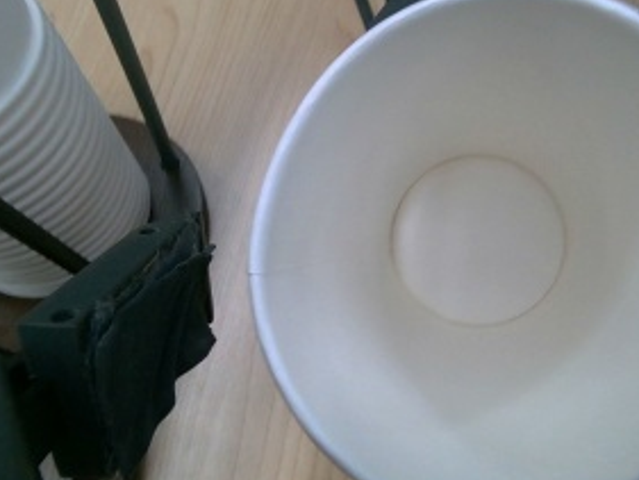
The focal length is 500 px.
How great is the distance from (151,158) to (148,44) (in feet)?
0.273

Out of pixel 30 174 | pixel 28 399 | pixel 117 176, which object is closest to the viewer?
pixel 28 399

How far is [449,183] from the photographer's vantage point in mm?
105

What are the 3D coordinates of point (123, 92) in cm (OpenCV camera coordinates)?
(-10.0, -7.7, 26.7)

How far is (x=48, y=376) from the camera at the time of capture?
66mm

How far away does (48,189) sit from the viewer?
163mm

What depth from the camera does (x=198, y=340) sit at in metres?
0.088

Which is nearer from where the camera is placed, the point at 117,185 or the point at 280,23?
the point at 117,185

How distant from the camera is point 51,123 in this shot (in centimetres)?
15.1

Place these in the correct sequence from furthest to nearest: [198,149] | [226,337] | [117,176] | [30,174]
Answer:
[198,149]
[226,337]
[117,176]
[30,174]

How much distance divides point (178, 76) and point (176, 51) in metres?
0.018

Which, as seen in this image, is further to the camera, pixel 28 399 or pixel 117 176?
pixel 117 176

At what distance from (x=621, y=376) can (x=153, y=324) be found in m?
0.072

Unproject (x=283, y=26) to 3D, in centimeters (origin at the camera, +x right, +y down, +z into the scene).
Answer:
(-2.0, -12.4, 28.7)

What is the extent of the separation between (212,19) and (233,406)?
21.2 cm

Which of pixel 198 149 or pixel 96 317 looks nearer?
pixel 96 317

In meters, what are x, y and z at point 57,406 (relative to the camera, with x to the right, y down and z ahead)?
(-0.033, 0.021, 0.068)

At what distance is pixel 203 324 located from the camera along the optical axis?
0.088 meters

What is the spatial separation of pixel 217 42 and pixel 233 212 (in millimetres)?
108

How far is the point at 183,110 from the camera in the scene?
0.862ft

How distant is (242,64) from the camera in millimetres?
275

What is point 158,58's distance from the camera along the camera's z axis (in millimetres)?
277

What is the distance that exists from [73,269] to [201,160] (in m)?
0.096
